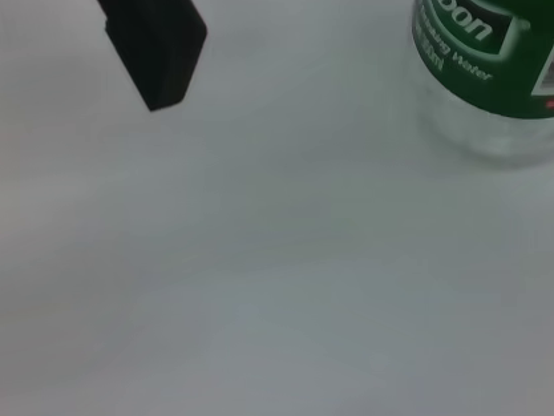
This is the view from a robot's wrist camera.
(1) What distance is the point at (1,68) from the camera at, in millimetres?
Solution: 245 millimetres
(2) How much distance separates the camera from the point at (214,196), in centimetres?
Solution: 22.7 centimetres
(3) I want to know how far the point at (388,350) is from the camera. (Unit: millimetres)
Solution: 208 millimetres
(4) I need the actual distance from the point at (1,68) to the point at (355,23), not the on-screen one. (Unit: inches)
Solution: 4.2 inches
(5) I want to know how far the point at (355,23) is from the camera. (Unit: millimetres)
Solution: 250 millimetres
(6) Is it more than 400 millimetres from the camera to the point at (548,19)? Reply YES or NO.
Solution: NO
